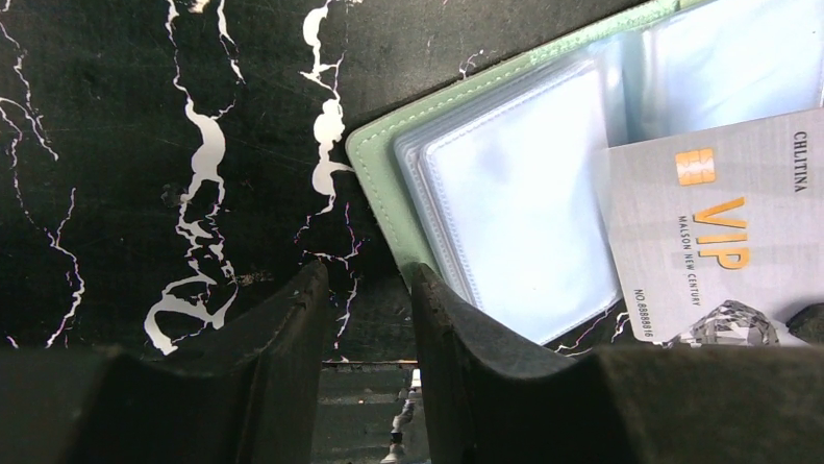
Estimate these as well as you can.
Input: Sweeping right in the camera image, does the gripper travel toward or away from the wallet at column 699, row 62?
Output: toward
Input: In top-left-origin pixel coordinates, is the y of the VIP credit card at column 715, row 218 minus the y of the wallet at column 699, row 62 positive or negative?
Output: positive
Input: If you pan a magnifier downward starting at the photo's top edge, which of the VIP credit card at column 715, row 218 or the wallet at column 699, row 62 does it pass over first?
Output: the wallet
